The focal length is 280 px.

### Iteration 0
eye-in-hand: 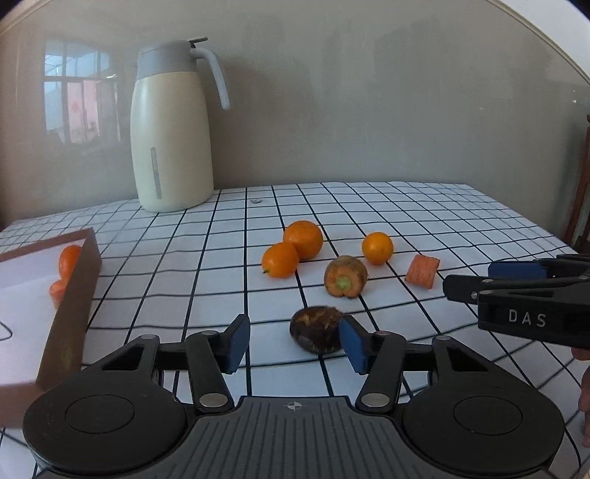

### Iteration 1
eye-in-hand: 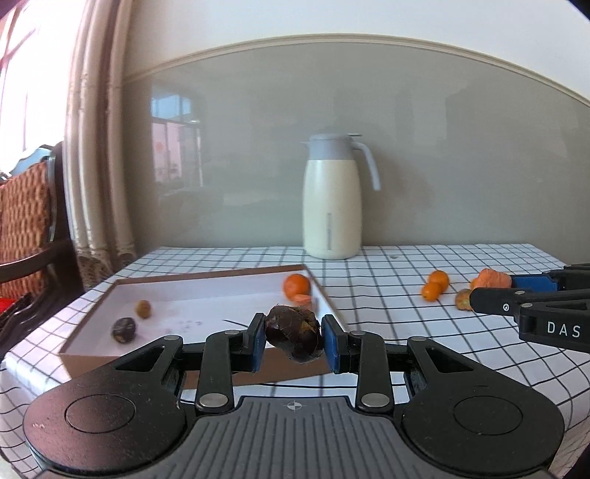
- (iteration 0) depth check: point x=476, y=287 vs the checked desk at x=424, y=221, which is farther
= checked desk at x=424, y=221
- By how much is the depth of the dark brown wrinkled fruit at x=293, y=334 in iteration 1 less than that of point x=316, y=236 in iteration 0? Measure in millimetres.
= 135
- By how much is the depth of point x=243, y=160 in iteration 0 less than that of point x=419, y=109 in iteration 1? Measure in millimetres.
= 94
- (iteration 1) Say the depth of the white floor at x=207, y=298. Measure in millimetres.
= 440
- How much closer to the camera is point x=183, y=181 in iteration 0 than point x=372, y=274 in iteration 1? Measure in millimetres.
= 142
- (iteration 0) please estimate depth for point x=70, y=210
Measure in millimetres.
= 437
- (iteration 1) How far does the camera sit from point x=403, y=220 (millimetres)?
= 681
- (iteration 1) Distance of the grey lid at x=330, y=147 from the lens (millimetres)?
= 545
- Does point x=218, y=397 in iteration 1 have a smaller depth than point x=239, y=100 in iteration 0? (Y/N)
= Y.
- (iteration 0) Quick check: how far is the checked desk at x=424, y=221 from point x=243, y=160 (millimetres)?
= 339
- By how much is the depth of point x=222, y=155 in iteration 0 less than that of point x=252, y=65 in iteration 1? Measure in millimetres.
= 116
